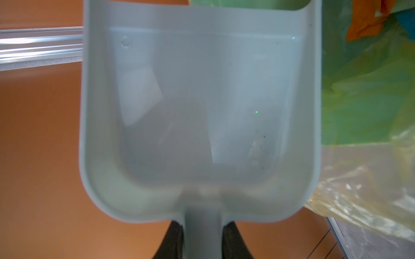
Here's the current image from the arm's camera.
1. Teleop question: on the wrist feed, do I drive up or down to aim at the orange scrap seen at [367, 24]?
up
2. Does reaching the orange scrap seen at [367, 24] mean moving the hand left or right?
right
3. How far is the orange scrap seen at [367, 24] in front of your fingers, counting only the direction they point? Give it in mm.
163
